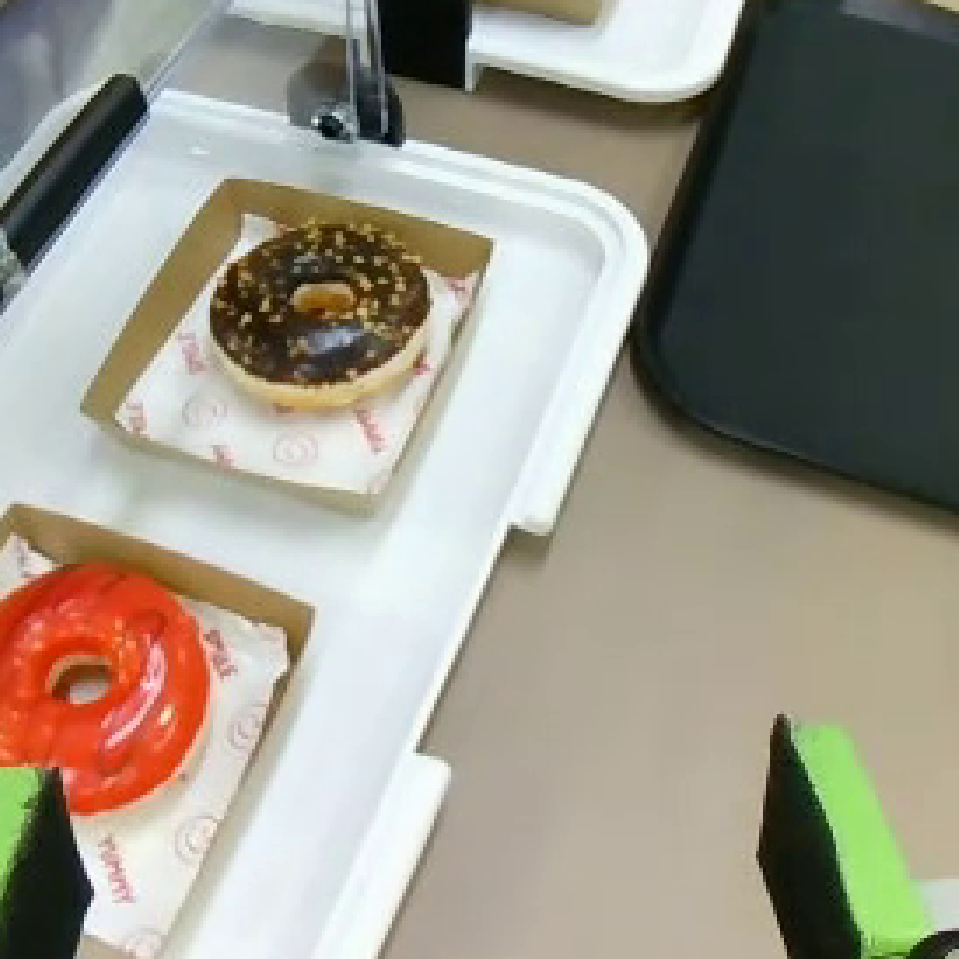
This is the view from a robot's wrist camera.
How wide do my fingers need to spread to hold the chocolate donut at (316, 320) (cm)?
9.2 cm.
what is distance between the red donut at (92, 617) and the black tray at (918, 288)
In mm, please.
400 mm.
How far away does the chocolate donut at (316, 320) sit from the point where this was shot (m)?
0.529 m.
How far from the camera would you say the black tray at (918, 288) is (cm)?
55.2 cm.
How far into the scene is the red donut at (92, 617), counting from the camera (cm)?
44.3 cm.
